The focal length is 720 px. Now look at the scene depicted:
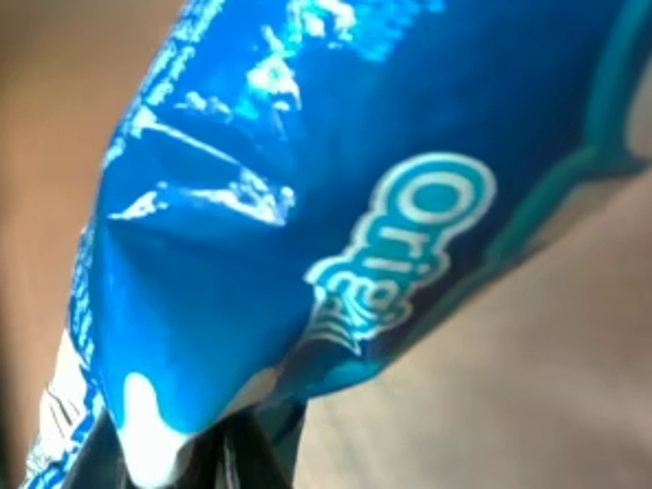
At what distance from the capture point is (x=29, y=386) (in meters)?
0.335

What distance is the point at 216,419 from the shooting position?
7.7cm

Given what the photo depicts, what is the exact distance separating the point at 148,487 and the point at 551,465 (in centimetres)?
17.2

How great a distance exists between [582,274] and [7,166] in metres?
0.289

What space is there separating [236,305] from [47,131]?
12.46 inches

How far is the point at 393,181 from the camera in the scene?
75mm

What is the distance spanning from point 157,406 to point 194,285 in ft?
0.044

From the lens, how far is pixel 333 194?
2.94 inches

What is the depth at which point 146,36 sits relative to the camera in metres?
0.327

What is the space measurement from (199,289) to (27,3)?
372 mm

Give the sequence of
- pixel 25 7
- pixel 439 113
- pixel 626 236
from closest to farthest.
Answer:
pixel 439 113 < pixel 626 236 < pixel 25 7

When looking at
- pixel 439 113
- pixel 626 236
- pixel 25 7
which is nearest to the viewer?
pixel 439 113

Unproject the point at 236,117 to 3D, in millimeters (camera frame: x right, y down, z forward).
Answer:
(-9, -13, 74)

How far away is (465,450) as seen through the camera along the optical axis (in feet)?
0.776

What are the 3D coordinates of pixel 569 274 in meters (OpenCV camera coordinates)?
(0.069, 0.008, 0.229)

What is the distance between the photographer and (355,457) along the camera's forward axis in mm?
252

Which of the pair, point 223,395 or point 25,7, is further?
point 25,7

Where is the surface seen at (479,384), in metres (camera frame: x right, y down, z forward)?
(0.045, 0.042, 0.237)

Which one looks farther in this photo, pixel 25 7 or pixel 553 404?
pixel 25 7

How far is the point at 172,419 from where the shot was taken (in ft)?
0.246

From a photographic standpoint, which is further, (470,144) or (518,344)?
(518,344)

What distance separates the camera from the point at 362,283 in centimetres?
8.1
